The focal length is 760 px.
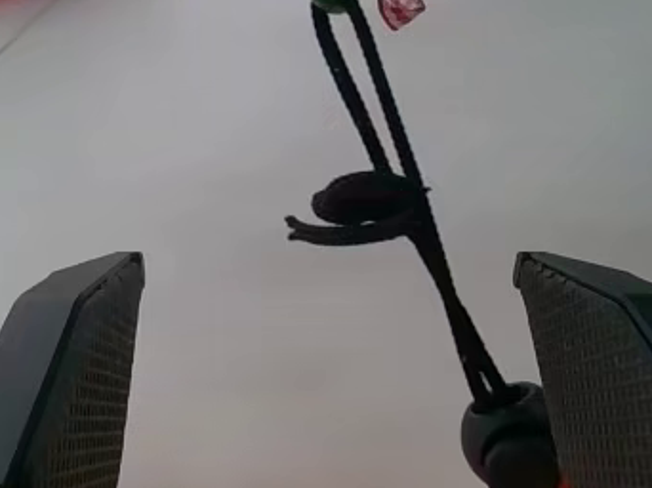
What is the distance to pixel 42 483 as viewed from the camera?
0.201 feet

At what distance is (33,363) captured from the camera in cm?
6.7

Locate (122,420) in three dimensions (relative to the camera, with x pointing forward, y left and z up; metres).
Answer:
(0.087, 0.024, -0.021)

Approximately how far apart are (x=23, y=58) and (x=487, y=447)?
1.169ft

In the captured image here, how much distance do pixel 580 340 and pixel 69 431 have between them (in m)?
0.06

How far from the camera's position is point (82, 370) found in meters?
0.07

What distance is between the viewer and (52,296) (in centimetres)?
7.8

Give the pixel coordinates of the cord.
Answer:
(403, 149)

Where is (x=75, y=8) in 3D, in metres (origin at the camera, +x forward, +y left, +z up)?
(0.426, 0.148, 0.139)

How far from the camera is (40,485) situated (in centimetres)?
6.1

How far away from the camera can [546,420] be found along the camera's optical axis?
103mm

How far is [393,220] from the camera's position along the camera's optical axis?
0.10m

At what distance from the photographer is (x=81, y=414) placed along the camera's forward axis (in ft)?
0.23

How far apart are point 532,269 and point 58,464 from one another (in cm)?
6.8
